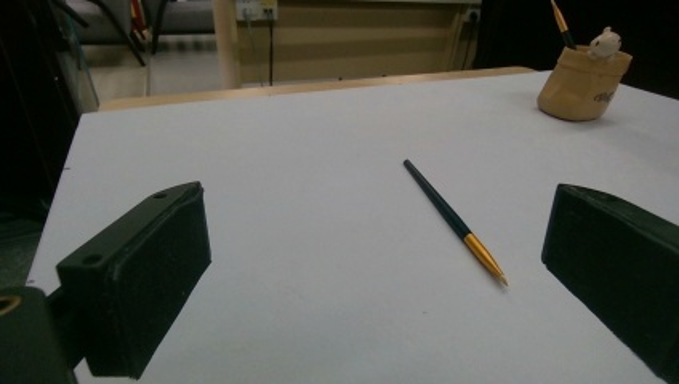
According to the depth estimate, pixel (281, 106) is 42 cm from the camera.
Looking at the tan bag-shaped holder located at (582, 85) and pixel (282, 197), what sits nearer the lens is pixel (282, 197).
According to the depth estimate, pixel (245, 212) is 24 cm from the camera.
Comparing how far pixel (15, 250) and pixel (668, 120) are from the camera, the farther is pixel (15, 250).
